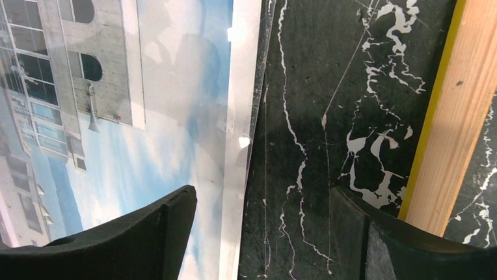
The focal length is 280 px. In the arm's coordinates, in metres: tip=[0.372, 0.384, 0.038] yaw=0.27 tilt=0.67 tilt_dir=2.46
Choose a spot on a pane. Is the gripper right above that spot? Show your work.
Pane: pixel (29, 37)
Spot straight below the gripper: (274, 180)
Offset right in the picture ≈ -0.183 m
Offset up in the picture ≈ 0.082 m
Picture right, in the arm's axes = (cos(yaw), sin(yaw)) = (cos(0.27), sin(0.27)) = (0.964, 0.267)
Picture up, in the arm's axes = (-sin(yaw), cos(yaw)) = (-0.267, 0.964)
Move = offset right * picture right + offset up * picture up = -0.183 * (0.964, 0.267) + 0.082 * (-0.267, 0.964) = (-0.198, 0.030) m
Target = tip + move = (0.372, 0.384) + (-0.198, 0.030) = (0.174, 0.414) m
Length of the move = sqrt((-0.198)^2 + 0.030^2) = 0.200 m
Lined up (within 0.02 m)? 0.200 >= 0.02, so no
